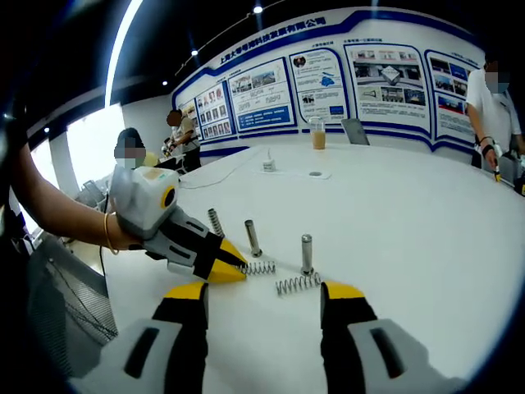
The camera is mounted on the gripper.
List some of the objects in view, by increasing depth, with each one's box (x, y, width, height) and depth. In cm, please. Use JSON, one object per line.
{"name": "metal pin", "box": [301, 234, 12, 42], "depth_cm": 19.5}
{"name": "metal pin", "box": [244, 220, 18, 37], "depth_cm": 24.2}
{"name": "iced coffee cup", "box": [308, 117, 18, 32], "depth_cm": 79.6}
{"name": "gray mesh chair", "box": [341, 118, 29, 27], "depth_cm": 104.8}

